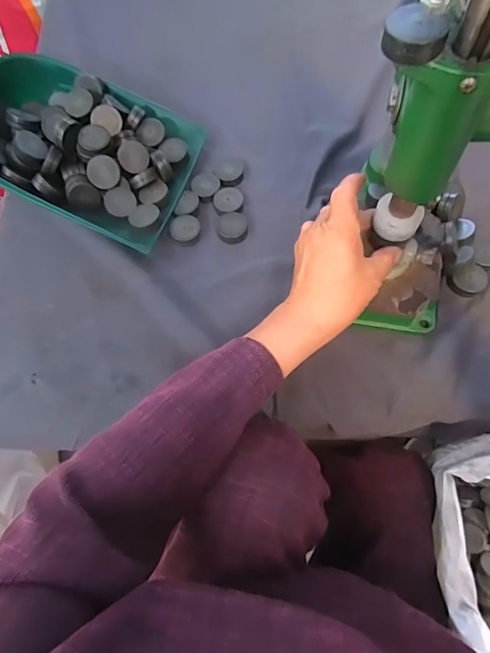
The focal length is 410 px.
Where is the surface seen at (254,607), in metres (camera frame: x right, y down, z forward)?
(0.006, 0.175, 0.257)

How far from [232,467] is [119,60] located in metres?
0.598

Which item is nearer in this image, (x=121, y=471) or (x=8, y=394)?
(x=121, y=471)

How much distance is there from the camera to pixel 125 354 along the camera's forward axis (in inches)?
16.00

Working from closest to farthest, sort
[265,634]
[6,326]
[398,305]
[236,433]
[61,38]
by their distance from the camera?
[265,634] → [236,433] → [398,305] → [6,326] → [61,38]

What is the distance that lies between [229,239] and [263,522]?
0.278 metres

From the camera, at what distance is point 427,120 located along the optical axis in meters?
0.255

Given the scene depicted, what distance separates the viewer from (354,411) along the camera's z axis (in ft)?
1.241

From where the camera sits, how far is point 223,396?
11.74 inches

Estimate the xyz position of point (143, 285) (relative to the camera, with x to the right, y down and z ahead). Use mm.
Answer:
(-104, -42, 421)

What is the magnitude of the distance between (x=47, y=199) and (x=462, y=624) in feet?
1.820

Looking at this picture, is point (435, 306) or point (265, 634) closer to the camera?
point (265, 634)

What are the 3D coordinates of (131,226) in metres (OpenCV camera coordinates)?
(-0.119, -0.105, 0.432)

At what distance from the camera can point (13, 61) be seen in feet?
1.420

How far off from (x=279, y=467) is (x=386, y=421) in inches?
4.98

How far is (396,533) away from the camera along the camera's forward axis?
387mm

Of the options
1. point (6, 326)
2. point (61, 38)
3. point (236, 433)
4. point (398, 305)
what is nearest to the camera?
point (236, 433)

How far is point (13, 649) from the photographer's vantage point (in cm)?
19.3

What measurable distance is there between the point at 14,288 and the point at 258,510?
0.337 meters

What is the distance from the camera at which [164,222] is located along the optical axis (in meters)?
0.441

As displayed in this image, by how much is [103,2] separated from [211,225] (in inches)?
17.47

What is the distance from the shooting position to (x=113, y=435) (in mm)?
280
